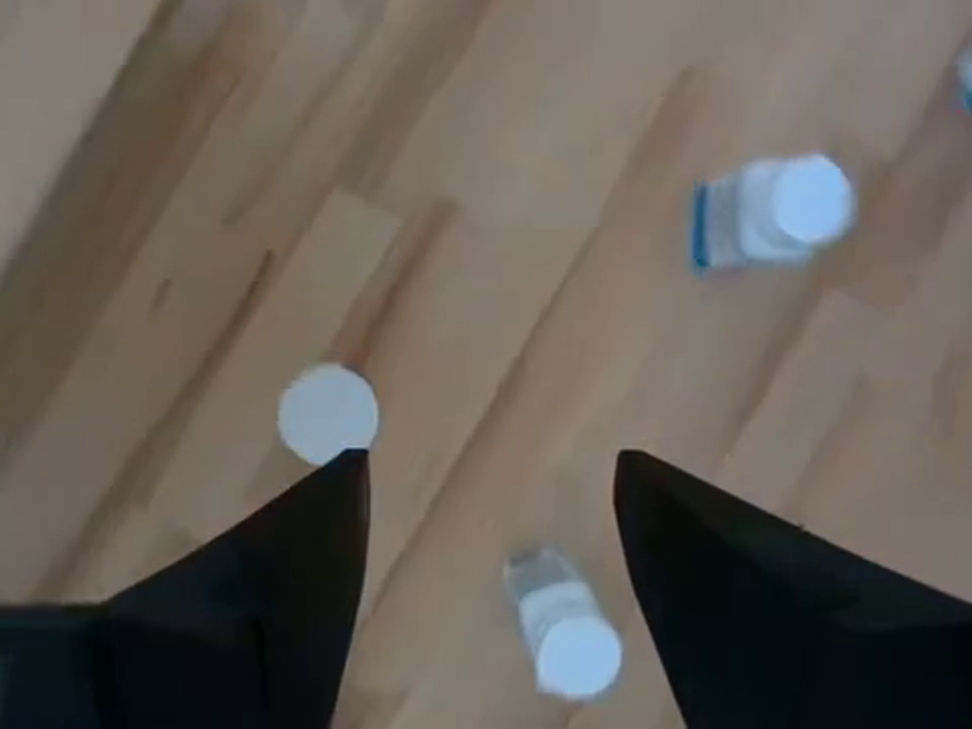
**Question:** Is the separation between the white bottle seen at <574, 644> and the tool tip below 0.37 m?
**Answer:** yes

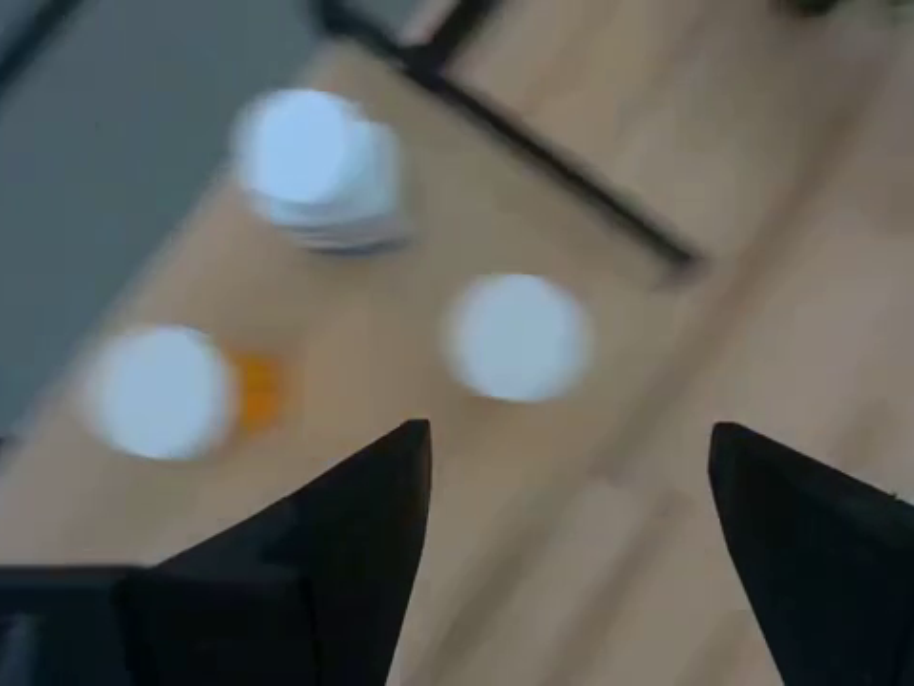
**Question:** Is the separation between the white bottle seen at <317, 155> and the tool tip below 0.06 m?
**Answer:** no

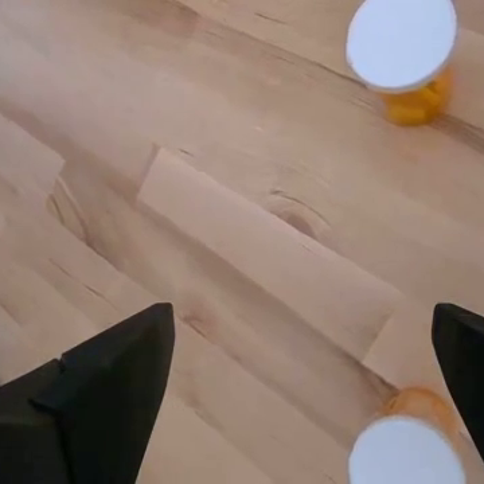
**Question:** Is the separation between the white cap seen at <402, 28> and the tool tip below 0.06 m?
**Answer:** no

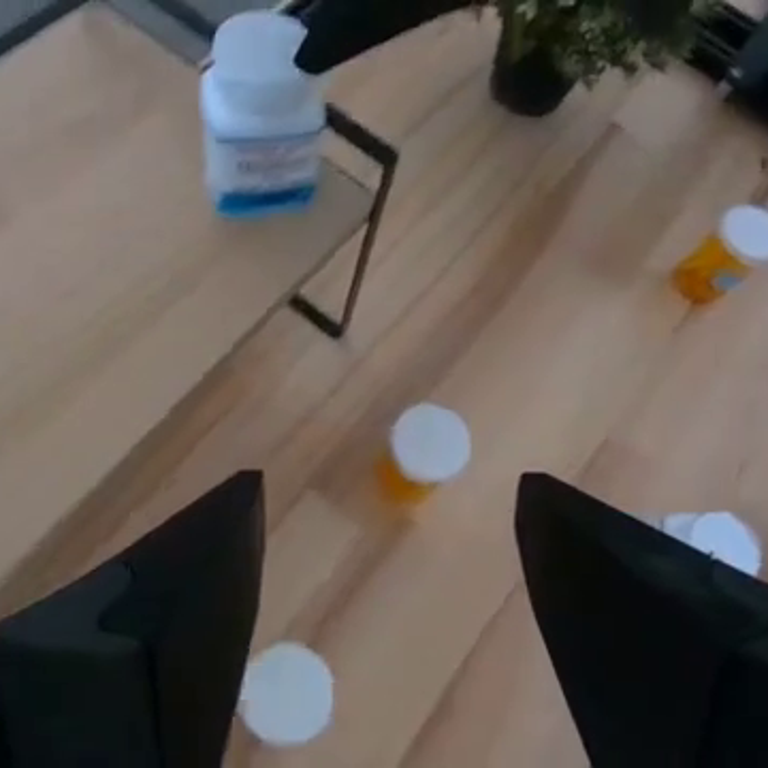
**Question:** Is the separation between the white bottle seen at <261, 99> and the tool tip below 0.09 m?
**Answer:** no

